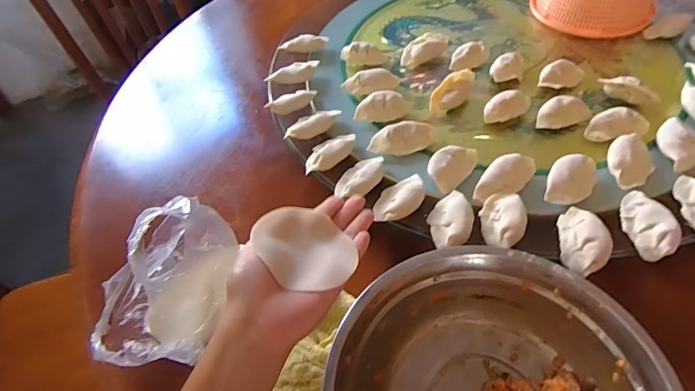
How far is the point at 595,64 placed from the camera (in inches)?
22.16

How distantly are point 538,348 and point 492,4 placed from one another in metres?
0.549

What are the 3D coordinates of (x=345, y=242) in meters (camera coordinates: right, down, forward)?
(-0.001, 0.037, 0.331)

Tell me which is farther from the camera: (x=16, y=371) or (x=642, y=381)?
(x=16, y=371)

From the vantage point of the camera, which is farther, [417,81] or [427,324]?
[417,81]

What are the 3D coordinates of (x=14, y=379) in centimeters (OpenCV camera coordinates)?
(-57.0, 31.5, 71.5)

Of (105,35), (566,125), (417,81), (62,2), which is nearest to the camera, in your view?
(566,125)

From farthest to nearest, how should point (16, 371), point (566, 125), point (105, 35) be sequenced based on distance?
point (105, 35) → point (16, 371) → point (566, 125)

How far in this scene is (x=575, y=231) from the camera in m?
0.389

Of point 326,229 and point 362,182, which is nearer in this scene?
point 326,229

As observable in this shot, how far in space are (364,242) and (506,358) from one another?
174 mm

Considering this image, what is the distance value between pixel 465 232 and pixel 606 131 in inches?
8.74

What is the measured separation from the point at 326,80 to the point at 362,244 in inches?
12.70

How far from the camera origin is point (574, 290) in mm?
346

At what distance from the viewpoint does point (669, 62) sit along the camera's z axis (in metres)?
0.555

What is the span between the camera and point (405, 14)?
0.691m

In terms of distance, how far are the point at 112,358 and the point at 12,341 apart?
603 millimetres

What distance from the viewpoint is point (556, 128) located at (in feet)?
1.590

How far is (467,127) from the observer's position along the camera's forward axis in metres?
0.513

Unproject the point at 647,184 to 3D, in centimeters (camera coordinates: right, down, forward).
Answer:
(30.7, -1.2, 42.7)

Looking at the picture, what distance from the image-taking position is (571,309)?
352mm

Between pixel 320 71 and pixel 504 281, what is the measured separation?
1.234ft

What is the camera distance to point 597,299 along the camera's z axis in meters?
0.337
